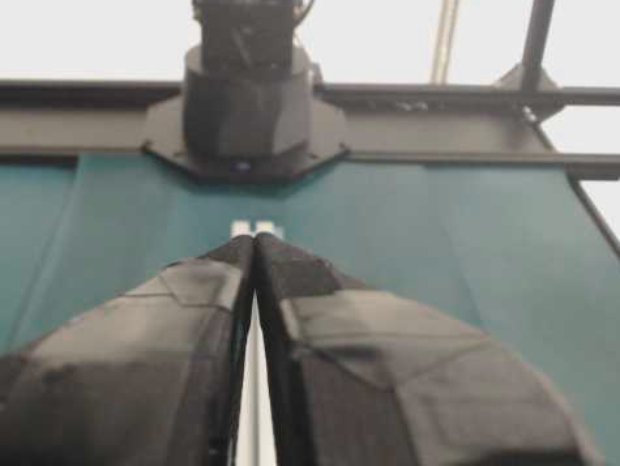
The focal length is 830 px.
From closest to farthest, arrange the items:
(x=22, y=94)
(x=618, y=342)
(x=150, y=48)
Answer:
(x=618, y=342), (x=22, y=94), (x=150, y=48)

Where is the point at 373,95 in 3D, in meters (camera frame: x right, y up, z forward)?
(0.072, 0.156, 0.945)

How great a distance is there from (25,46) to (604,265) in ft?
3.169

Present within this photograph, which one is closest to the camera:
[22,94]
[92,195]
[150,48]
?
[92,195]

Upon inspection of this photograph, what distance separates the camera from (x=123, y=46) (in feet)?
4.171

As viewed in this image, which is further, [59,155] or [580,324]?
[59,155]

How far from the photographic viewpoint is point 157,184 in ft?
2.376

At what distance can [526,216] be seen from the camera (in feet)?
2.377

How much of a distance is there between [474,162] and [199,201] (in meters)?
0.275

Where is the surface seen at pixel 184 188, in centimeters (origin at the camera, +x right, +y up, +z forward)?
(-10.9, 3.9, 71.9)

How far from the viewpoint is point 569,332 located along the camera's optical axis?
0.583 m

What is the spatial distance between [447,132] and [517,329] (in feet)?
1.150

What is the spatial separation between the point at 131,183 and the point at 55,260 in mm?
133

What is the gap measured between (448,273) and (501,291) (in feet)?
0.132

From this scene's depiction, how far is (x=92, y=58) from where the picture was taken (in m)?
1.282

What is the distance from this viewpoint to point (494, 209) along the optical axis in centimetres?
73.1

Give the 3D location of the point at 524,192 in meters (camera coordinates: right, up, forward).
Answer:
(0.193, 0.037, 0.762)

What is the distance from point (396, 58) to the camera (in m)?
1.354

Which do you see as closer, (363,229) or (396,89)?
(363,229)

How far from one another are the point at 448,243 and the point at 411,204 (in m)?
0.064

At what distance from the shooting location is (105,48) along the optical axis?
1273mm

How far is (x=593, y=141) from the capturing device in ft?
3.420
